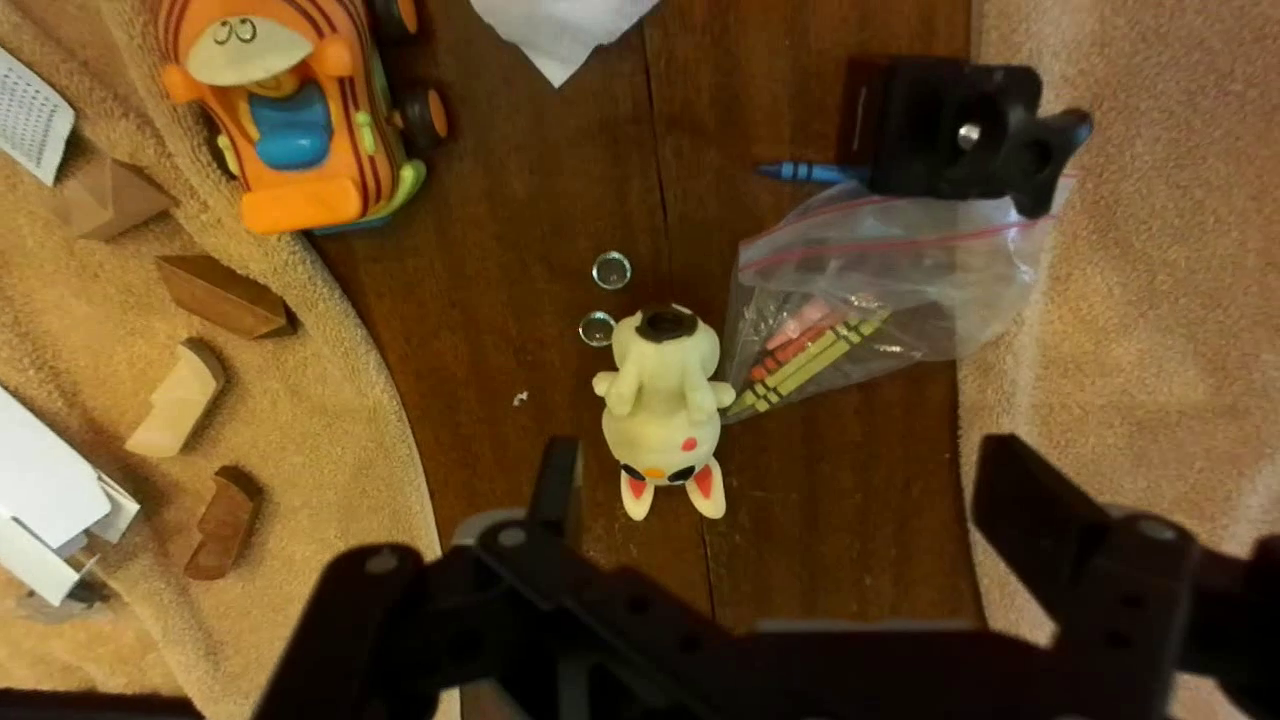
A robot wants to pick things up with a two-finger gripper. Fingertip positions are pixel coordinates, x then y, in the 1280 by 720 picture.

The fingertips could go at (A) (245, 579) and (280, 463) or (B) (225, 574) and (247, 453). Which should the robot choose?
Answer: B

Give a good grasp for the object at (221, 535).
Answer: [[213, 451], [285, 493]]

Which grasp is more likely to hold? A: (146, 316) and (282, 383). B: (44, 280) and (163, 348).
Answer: A

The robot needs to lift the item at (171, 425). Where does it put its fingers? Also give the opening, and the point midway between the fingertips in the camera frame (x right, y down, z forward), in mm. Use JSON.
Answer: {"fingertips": [[149, 370], [234, 418]], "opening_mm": 46, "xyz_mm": [-235, 16, 381]}

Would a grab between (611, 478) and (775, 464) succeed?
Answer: No

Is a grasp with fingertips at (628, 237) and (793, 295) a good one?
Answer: No

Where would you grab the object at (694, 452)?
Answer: [[587, 381], [739, 389]]

